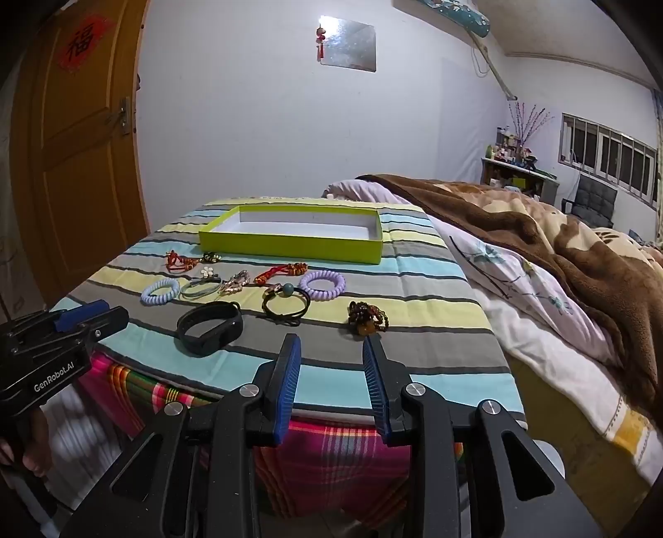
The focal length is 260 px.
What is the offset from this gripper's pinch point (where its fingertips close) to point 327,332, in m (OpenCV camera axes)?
(-0.003, 0.013, 0.101)

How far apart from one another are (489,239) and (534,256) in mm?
135

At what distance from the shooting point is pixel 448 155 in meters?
1.816

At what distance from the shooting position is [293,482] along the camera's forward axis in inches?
5.69

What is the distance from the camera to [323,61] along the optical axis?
1123mm

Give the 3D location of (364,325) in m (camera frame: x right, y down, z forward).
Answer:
(0.031, 0.043, 0.225)

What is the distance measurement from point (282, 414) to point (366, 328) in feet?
0.519

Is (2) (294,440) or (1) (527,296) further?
(1) (527,296)

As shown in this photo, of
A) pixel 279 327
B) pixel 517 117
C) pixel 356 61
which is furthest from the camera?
pixel 517 117

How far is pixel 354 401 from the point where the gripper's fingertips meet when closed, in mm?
61

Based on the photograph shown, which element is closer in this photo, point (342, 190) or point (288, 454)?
point (288, 454)

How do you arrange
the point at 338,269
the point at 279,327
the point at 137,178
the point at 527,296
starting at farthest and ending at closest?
the point at 137,178
the point at 527,296
the point at 338,269
the point at 279,327

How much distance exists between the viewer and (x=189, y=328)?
22.1cm

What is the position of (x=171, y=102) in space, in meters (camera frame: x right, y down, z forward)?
(-0.884, -0.984, 0.959)

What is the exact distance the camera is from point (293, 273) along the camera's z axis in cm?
31.5

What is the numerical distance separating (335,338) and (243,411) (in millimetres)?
159

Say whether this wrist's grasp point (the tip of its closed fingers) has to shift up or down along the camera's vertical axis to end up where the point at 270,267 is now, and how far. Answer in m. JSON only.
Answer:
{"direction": "up", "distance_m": 0.050}

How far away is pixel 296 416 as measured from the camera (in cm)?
15.1

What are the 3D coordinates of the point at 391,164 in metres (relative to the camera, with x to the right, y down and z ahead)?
(0.446, -0.815, 1.666)

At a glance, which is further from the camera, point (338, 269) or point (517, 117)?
point (517, 117)

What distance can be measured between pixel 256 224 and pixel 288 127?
1142 millimetres

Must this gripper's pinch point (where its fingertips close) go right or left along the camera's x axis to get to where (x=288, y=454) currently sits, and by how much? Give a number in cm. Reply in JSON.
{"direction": "left", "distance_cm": 2.8}

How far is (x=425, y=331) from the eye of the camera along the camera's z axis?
8.99 inches

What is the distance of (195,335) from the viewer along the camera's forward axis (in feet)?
0.703

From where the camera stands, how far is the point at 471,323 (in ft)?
0.765

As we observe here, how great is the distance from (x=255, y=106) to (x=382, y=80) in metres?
0.864

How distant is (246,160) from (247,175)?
0.091m
